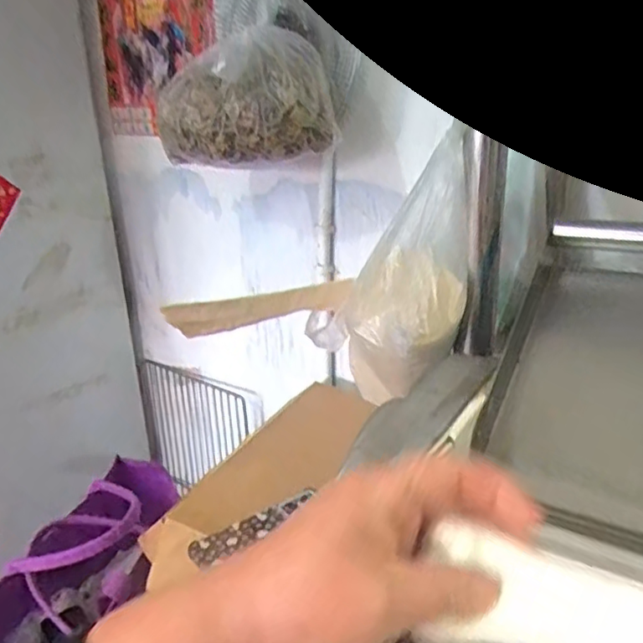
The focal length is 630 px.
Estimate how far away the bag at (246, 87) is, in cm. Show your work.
Edge pixels: (156, 97), (332, 97)
Real span ≈ 22.4 cm
Span in the image = 332 - 156 = 176 px
Distance = focal length × real span / span in the image = 630 × 22.4 / 176 = 80.2 cm
